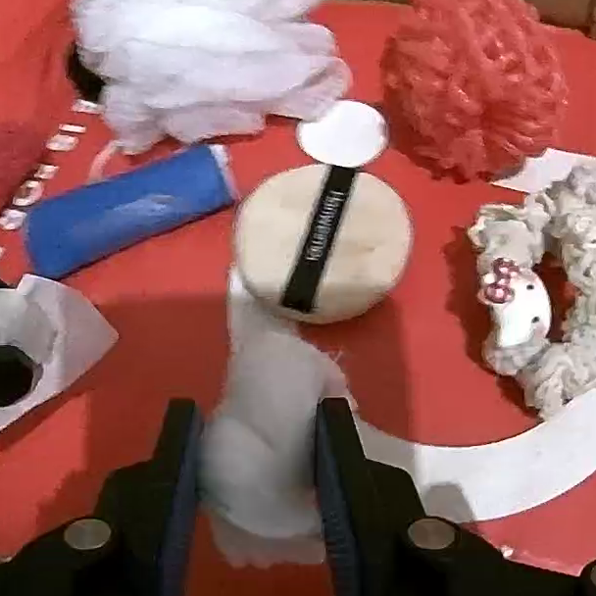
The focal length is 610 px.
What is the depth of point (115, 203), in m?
0.198
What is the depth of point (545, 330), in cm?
13.5
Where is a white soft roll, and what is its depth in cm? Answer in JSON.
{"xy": [255, 459], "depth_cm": 11.0}
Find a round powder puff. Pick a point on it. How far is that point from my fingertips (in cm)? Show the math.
Where the fingertips would meet: at (257, 430), depth ≈ 12.9 cm
Round powder puff: at (369, 255), depth ≈ 17.0 cm
Forward = object depth - fingertip depth = 17.0 - 12.9 = 4.1 cm
Right of the fingertips ≈ 3.2 cm
Down from the fingertips ≈ -3.9 cm
Distance = sqrt(forward^2 + right^2 + down^2) = sqrt(4.1^2 + 3.2^2 + (-3.9)^2) = 6.5 cm
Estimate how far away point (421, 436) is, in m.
0.152
